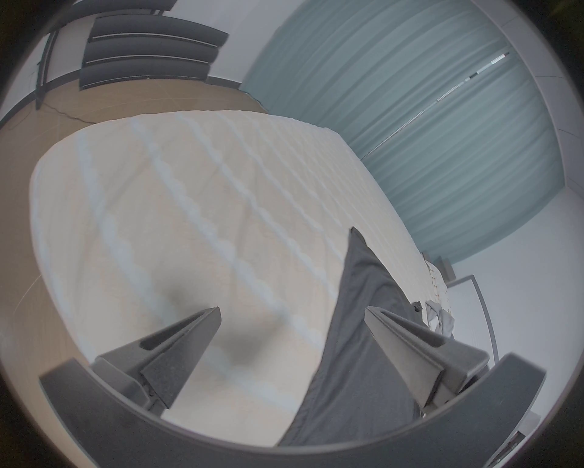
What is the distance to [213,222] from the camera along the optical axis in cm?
15.8

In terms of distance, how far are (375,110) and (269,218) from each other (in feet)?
5.13

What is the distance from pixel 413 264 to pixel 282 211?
3.023ft

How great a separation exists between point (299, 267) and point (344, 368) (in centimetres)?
15.9

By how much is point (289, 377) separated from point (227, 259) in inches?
5.51

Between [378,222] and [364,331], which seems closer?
[364,331]

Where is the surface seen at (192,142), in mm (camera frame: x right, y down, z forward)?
(-136, -127, 178)

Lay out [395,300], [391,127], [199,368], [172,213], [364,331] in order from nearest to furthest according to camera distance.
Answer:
[199,368] < [172,213] < [364,331] < [395,300] < [391,127]

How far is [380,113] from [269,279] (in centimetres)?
162.9

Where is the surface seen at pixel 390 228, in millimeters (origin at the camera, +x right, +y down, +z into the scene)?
(486, -26, 696)

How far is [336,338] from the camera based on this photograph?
18.9 cm

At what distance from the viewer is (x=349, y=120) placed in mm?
1208

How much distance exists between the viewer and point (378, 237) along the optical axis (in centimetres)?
48.9

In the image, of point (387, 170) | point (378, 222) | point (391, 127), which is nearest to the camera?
point (378, 222)

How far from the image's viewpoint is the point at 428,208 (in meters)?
1.28

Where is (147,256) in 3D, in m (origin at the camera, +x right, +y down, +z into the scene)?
(-0.120, 0.018, 0.103)

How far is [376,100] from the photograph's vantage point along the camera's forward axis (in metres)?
1.01

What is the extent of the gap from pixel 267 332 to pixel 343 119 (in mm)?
1659

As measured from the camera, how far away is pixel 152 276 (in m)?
0.10

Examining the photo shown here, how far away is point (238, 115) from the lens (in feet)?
0.93

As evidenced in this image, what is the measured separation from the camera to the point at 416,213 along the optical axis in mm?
1372

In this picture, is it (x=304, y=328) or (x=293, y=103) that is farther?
(x=293, y=103)

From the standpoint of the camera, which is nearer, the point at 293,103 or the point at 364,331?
the point at 364,331
